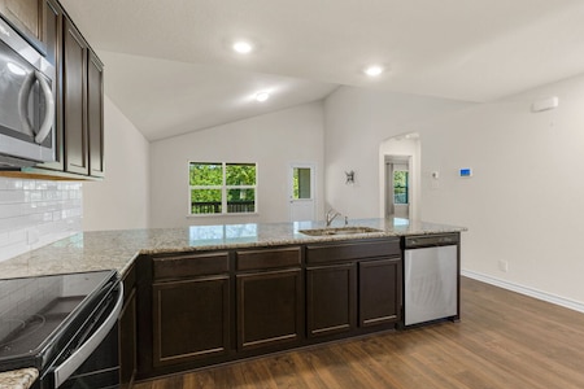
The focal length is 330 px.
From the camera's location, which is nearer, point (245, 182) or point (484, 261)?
point (484, 261)

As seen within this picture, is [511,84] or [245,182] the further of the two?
[245,182]

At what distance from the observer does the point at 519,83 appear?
3.40m

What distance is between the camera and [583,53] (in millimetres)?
2622

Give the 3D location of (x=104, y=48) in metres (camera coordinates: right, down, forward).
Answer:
(-1.37, -1.07, 2.45)

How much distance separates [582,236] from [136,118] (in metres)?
5.80

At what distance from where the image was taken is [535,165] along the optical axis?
3630 mm

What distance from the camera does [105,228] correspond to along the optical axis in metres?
3.69

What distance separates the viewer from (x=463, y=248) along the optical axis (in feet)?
15.0

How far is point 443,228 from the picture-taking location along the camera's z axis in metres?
3.00

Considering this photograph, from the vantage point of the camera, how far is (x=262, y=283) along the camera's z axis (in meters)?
2.36

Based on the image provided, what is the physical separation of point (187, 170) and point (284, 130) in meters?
2.59

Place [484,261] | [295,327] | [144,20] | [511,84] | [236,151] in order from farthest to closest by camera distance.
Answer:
[236,151] > [484,261] > [511,84] > [295,327] > [144,20]

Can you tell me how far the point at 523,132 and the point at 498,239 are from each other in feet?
4.29

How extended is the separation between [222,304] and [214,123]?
5.89 meters

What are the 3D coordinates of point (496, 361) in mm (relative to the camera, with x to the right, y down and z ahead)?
(1467, 1195, 2338)

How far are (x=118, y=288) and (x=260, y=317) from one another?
3.69ft

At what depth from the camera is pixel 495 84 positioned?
11.2ft

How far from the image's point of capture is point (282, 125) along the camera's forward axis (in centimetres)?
840

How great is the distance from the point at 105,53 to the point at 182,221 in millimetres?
5384

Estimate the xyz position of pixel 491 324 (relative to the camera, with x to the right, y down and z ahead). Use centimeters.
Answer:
(181, 118, 295)

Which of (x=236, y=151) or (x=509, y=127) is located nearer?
(x=509, y=127)

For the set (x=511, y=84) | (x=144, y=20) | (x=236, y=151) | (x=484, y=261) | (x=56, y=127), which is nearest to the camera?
(x=56, y=127)
